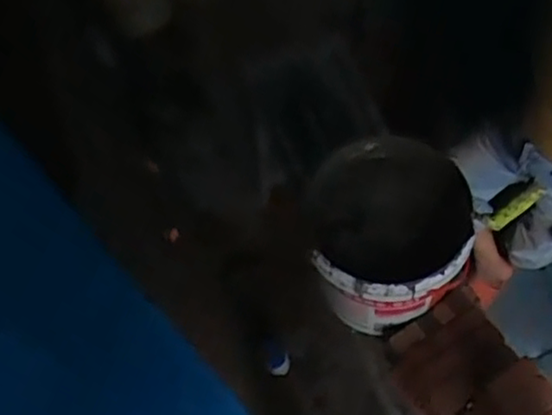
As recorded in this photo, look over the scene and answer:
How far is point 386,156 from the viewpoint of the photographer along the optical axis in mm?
1273

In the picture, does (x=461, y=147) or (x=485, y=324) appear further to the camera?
(x=461, y=147)

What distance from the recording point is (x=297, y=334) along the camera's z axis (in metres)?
2.155

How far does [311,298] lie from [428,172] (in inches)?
36.09

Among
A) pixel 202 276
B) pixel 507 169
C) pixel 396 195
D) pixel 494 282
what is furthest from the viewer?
pixel 494 282

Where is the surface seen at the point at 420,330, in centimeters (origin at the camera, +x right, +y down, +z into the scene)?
(29.4, 25.1, 136.1)

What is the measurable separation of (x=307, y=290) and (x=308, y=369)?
1.139 feet

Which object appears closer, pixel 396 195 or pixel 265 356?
pixel 396 195

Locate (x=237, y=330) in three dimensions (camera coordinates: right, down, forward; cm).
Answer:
(-11.5, 37.5, 207.5)

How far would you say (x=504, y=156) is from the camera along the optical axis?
168.7cm

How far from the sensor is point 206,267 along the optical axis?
6.359ft

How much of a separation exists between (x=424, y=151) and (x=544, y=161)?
16.33 inches

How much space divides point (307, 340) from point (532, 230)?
30.77 inches

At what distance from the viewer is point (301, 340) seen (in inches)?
84.97

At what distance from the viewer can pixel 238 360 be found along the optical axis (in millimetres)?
2123

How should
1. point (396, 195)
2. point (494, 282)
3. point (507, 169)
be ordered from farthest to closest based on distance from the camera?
point (494, 282) > point (507, 169) > point (396, 195)

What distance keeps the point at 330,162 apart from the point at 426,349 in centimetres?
41.5

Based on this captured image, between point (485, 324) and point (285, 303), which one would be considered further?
point (285, 303)

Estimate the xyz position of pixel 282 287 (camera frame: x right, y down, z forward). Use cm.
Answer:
(1.9, 23.6, 200.3)

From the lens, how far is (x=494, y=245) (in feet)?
6.691

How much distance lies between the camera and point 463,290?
4.384 feet

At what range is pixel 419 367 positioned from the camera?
4.254ft

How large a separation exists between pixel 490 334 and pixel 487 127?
0.592m
